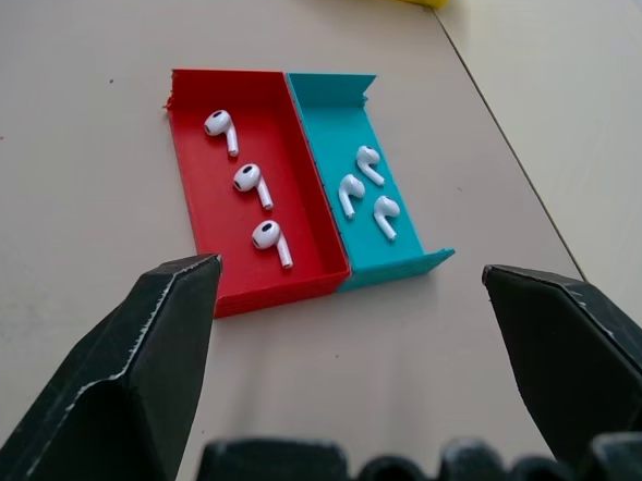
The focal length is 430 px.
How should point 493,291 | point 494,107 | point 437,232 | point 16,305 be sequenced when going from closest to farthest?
point 493,291
point 16,305
point 437,232
point 494,107

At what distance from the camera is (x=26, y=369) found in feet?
0.63

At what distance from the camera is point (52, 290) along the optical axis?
212mm

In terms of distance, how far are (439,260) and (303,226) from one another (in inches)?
3.48

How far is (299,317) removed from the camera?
0.25m

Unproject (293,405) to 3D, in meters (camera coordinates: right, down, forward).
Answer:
(-0.014, 0.086, 0.223)

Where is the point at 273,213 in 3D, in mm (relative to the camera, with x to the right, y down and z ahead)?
(-30, -17, 270)

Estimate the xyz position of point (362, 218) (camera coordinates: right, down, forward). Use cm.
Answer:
(2.8, -1.5, 29.0)

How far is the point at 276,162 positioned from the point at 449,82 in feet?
0.69

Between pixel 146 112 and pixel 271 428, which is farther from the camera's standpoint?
pixel 146 112

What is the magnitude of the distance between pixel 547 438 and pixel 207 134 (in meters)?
0.26

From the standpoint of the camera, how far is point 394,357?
252 mm

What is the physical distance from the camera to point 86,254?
0.23 metres

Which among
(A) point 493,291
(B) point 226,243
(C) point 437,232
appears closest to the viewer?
(A) point 493,291

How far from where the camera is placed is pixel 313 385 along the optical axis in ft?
0.76

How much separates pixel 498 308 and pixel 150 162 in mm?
228

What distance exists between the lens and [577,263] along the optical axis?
345mm

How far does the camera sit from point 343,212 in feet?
0.94

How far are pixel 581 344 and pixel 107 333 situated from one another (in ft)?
0.24

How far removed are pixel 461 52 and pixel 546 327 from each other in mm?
419

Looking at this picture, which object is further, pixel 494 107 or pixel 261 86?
pixel 494 107

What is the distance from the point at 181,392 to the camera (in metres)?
0.07
